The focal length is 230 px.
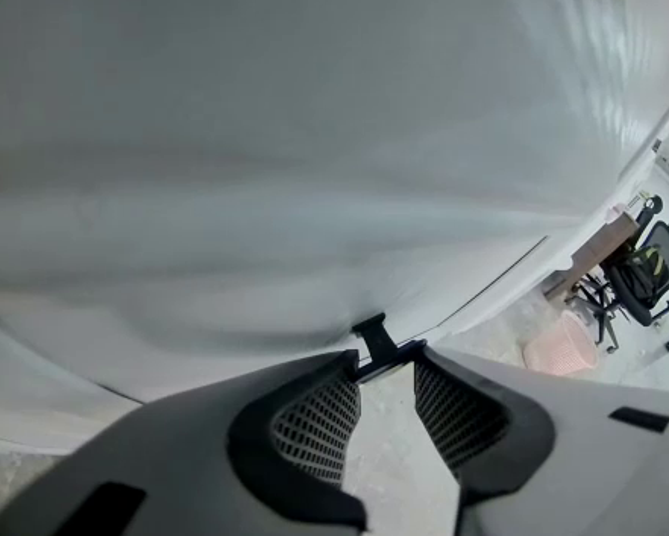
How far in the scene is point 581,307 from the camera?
4.121 ft

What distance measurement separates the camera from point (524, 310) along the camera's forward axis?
0.999 m

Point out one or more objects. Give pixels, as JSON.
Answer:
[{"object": "small black handle", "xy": [373, 339]}]

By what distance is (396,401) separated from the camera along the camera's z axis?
1.975 ft

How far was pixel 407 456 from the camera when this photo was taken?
50.4cm

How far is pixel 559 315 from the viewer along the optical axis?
107.6cm

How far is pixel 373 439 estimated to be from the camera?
524 millimetres

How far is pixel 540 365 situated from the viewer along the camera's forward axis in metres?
0.711

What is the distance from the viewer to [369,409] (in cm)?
57.4
